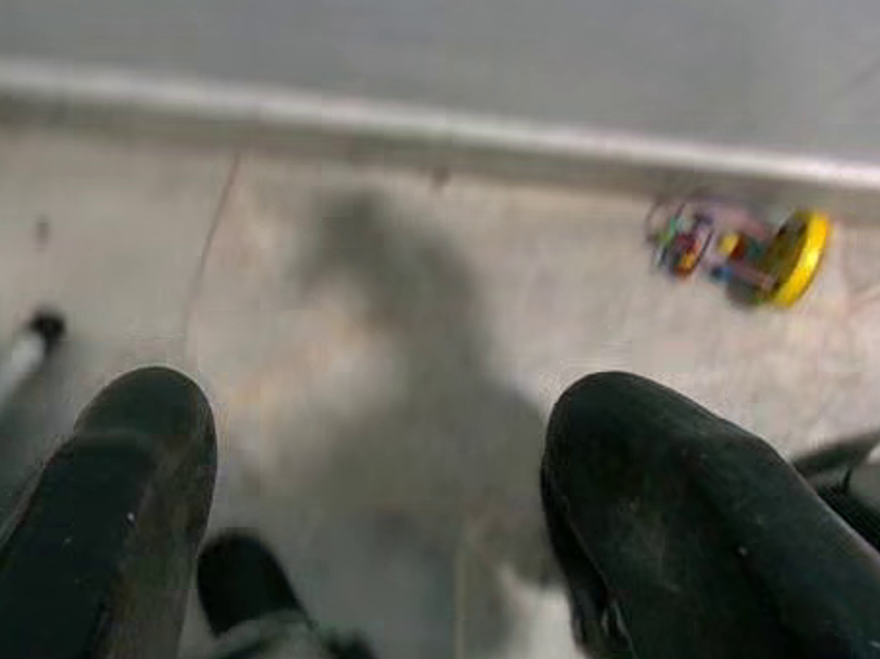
How long is the yellow disc @ <793, 254> please, in centimeters?
=> 8.2 centimeters
